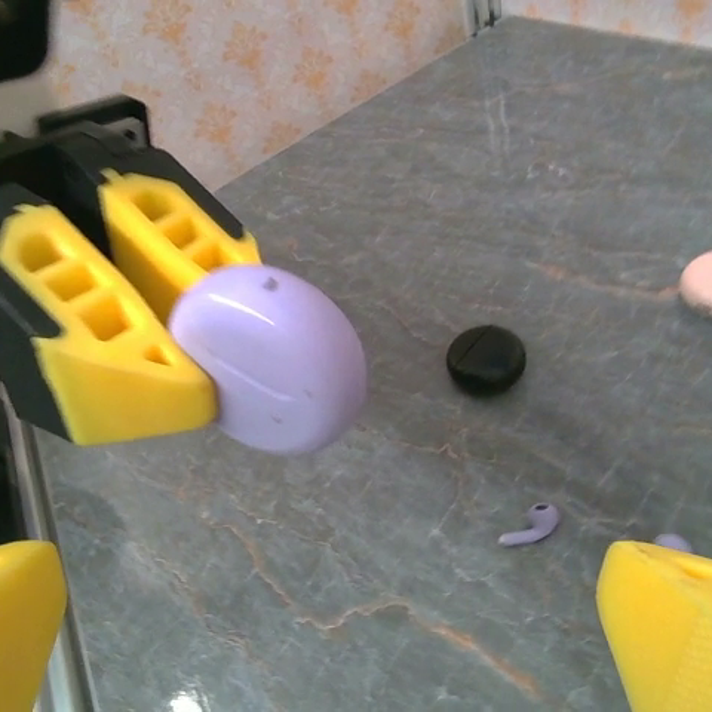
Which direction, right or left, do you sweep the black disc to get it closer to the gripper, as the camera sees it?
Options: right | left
left

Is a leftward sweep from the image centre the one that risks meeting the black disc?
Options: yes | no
no

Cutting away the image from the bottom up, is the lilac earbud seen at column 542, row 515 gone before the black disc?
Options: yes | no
yes

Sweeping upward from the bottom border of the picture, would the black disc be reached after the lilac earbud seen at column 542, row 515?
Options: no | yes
yes

